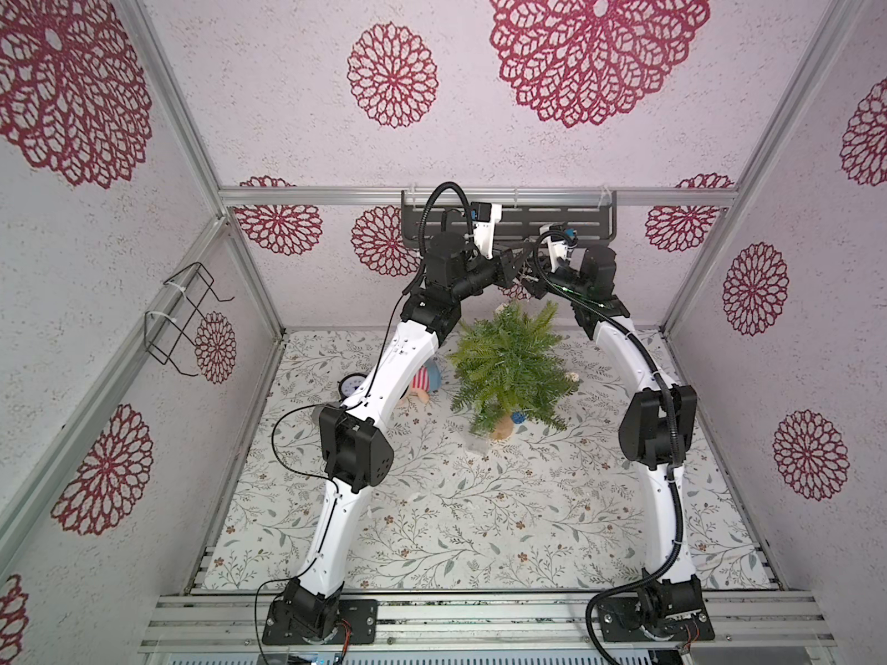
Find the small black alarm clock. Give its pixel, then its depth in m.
(350, 382), 1.075 m
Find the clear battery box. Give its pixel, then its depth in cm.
(471, 443), 96.2 cm
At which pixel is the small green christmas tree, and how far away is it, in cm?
(508, 365), 76.4 cm
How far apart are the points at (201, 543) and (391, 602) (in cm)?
44.5
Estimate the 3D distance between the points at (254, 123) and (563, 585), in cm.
111.1
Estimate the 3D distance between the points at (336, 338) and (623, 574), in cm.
93.8
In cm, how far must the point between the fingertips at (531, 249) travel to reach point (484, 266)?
11.9
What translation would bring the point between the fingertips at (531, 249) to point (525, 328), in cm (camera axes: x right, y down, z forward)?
-0.8, 14.5, 2.8
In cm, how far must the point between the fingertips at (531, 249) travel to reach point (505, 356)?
20.6
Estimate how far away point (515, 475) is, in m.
0.95
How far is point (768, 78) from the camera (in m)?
0.79
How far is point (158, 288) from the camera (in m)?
0.79
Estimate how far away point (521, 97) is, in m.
0.81
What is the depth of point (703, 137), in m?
0.87
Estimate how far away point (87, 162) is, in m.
0.62
